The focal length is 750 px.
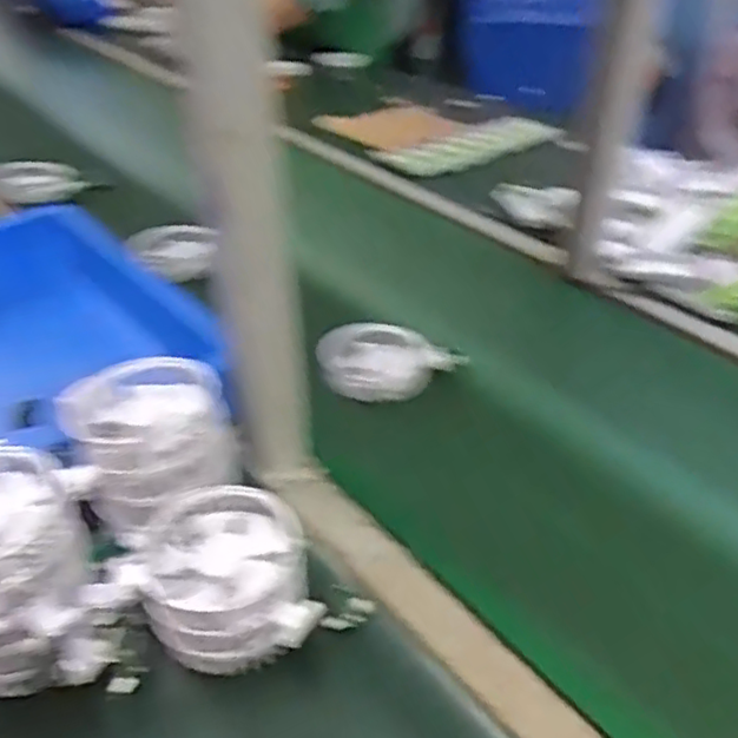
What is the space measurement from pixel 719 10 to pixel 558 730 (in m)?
1.208

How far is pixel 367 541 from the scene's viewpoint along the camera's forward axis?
558mm

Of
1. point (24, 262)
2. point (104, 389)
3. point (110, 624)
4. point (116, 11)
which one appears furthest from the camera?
point (116, 11)

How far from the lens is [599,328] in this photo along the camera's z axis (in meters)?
0.807

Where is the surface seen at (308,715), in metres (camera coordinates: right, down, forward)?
(-0.036, 0.205, 0.446)

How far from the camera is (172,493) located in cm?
49.4

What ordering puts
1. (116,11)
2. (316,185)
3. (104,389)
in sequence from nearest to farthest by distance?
(104,389), (316,185), (116,11)

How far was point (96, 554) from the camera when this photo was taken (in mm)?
468

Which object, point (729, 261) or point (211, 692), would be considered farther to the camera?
point (729, 261)

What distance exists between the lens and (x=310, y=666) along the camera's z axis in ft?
1.554

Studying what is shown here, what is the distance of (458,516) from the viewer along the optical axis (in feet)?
2.178

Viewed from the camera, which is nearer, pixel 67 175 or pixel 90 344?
pixel 90 344

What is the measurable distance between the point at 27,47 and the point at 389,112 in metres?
1.369

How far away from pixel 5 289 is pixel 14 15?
1.930 meters

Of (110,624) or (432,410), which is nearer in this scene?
(110,624)

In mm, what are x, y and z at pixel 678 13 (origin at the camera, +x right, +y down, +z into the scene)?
(514, -591, 1223)

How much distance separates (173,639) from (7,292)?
432 millimetres

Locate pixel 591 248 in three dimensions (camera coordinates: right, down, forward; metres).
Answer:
(0.255, -0.139, 0.849)

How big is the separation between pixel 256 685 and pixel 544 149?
98.2cm

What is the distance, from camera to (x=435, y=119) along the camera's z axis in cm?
144.6

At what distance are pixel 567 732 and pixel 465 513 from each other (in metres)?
0.245

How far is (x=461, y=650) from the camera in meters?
0.487

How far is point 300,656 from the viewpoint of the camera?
480mm
